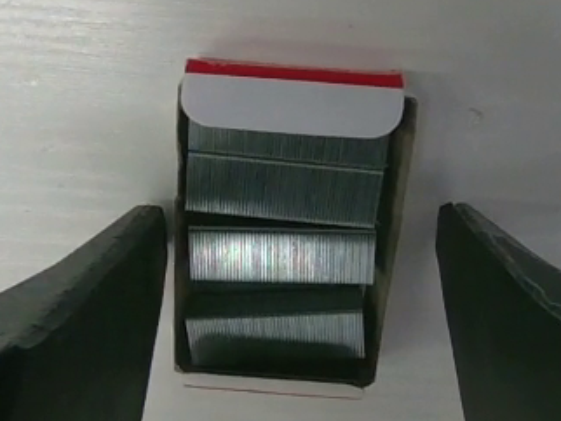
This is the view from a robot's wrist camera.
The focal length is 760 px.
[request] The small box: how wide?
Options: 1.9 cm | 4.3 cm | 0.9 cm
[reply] 4.3 cm
